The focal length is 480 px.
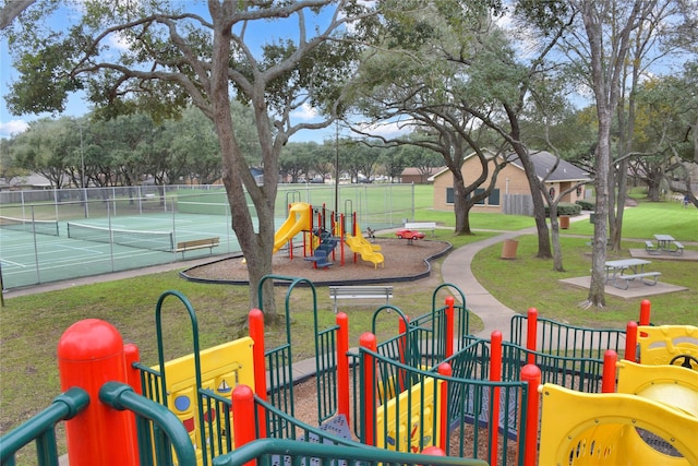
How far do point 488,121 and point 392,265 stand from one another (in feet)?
20.6

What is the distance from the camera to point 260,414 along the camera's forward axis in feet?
14.7

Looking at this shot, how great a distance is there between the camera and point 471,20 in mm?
13070

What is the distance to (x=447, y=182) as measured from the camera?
40062mm

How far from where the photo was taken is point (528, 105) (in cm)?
2069

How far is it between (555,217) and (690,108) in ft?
19.3

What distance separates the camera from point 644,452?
438cm

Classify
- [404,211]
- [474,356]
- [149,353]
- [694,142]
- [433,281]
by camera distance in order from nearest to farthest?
[474,356] < [149,353] < [433,281] < [694,142] < [404,211]

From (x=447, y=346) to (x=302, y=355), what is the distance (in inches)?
115

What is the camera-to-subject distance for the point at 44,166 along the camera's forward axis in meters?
47.1

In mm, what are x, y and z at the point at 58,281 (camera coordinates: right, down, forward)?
(-8835, 1459, 14734)

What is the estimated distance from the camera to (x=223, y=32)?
322 inches

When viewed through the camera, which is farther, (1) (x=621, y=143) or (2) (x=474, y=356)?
(1) (x=621, y=143)

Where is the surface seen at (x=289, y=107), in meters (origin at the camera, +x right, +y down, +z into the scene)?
(-1.55, -3.26, 12.60)

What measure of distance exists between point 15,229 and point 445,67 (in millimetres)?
29044

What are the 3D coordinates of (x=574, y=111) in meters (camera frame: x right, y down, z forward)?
(9.86, -5.30, 21.22)

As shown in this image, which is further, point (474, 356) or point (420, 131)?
point (420, 131)

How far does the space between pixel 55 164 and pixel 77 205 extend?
17479 millimetres

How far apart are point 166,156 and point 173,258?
32.7 metres

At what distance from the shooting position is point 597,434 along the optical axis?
4.18 meters

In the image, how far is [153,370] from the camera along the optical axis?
4.28 metres

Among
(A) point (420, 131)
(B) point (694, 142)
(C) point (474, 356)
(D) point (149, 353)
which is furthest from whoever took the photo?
(A) point (420, 131)

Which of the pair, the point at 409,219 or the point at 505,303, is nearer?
the point at 505,303
